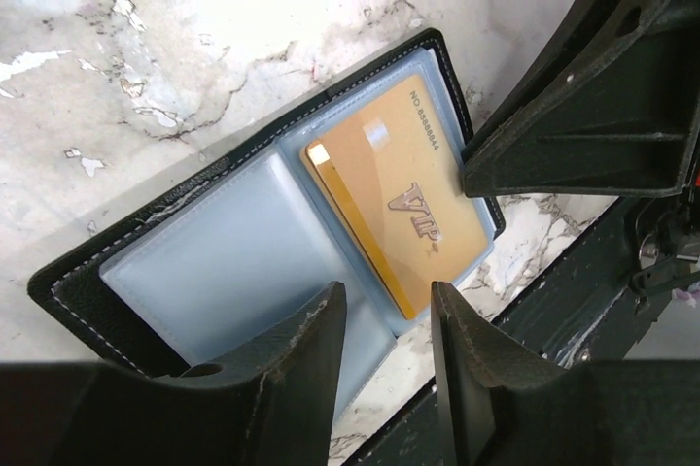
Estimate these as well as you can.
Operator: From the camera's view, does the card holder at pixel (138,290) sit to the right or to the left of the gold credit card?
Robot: Left
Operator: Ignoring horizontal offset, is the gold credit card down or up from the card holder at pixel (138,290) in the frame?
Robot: Up
